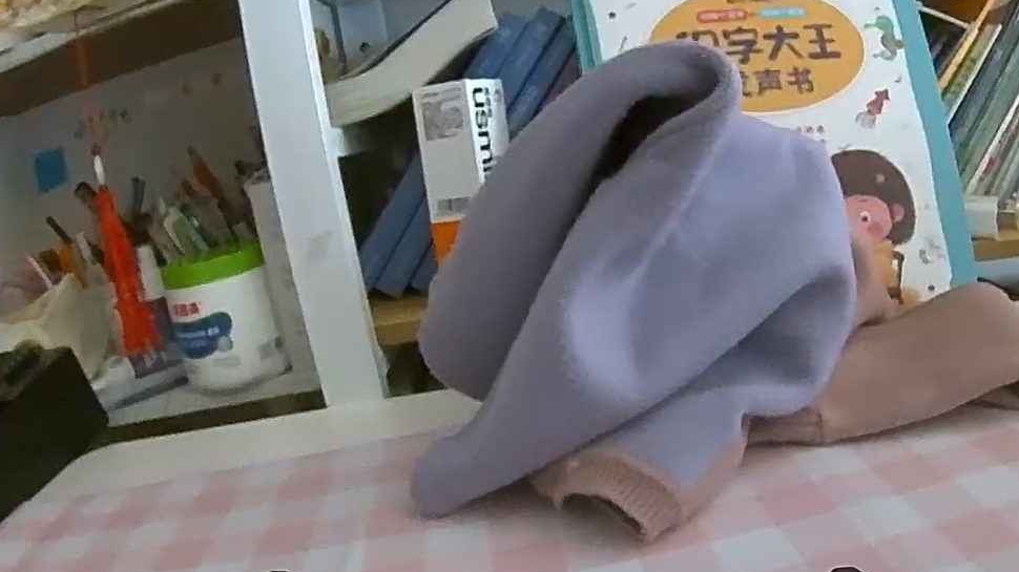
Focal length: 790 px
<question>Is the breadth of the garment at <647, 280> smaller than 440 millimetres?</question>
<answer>Yes.</answer>
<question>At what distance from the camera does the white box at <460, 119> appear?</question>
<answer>Approx. 456 millimetres.</answer>
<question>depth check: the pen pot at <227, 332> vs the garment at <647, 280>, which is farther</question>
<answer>The pen pot.</answer>
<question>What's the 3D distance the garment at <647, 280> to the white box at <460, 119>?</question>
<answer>Approx. 219 millimetres.</answer>
